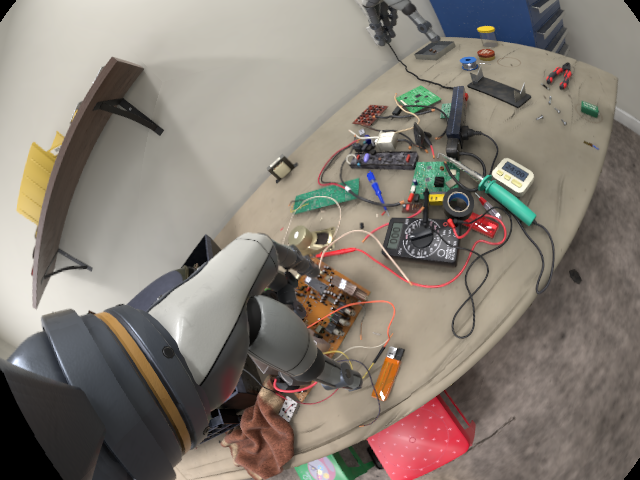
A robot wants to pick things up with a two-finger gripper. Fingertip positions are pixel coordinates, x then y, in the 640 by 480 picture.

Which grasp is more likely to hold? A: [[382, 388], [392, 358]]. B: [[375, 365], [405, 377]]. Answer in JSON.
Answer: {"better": "B", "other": "too_narrow"}

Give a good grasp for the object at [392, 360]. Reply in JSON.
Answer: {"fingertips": [[376, 368], [404, 378]]}

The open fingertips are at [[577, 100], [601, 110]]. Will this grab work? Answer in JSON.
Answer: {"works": false, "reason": "misses"}

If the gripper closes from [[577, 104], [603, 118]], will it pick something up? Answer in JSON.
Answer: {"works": true}

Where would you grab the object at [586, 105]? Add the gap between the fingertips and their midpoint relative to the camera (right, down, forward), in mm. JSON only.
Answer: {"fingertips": [[576, 105], [603, 118]], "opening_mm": 75, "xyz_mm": [580, -275, 191]}

